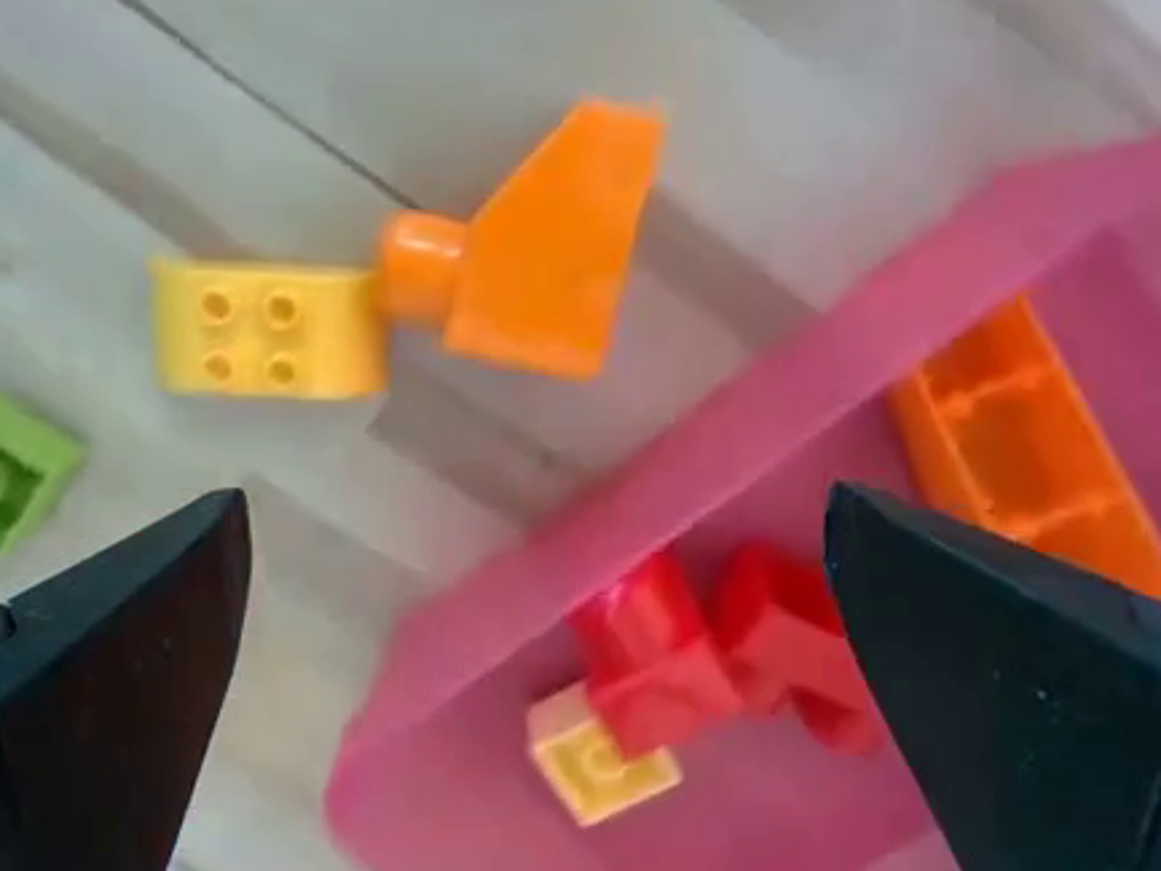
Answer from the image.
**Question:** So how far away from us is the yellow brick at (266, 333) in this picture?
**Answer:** 9 in from the camera.

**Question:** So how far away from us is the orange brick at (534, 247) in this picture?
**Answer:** 8 in from the camera.

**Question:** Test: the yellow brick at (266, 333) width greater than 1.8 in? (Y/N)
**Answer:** N

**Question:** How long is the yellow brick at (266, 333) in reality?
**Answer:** I'd say 2 in.

